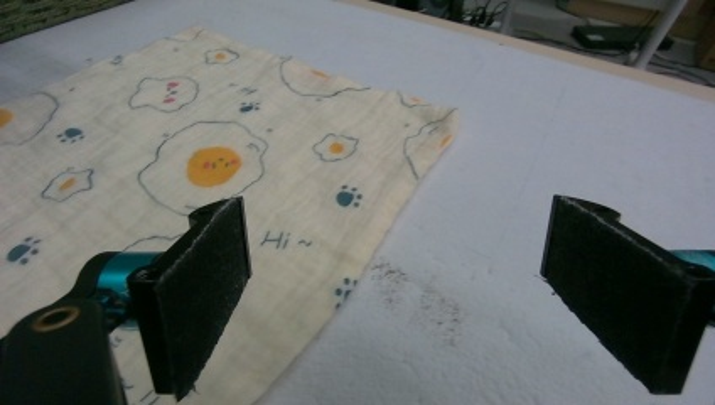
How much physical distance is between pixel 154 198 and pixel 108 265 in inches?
6.01

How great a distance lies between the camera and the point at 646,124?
274 millimetres

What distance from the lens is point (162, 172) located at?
22.6 centimetres

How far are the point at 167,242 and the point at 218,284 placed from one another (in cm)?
12.6

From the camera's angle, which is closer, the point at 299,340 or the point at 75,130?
the point at 299,340

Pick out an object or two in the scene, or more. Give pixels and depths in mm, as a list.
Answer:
- cloth [171, 142]: 246 mm

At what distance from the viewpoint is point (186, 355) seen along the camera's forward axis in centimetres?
6.9

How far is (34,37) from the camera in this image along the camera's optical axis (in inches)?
13.68

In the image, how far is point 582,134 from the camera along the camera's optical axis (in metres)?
0.263

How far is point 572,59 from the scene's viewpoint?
1.129ft

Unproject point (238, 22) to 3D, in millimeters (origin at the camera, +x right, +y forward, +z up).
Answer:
(-124, 381, 187)

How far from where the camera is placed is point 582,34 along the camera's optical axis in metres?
1.850

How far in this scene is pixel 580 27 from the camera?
1.910 meters

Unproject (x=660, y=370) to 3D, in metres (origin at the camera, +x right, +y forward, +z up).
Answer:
(0.053, 0.064, -0.029)

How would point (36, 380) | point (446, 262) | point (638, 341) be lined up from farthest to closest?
1. point (446, 262)
2. point (638, 341)
3. point (36, 380)

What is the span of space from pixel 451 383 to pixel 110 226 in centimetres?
18.8

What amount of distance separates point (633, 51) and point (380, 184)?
2156 mm

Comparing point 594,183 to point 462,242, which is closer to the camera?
point 462,242
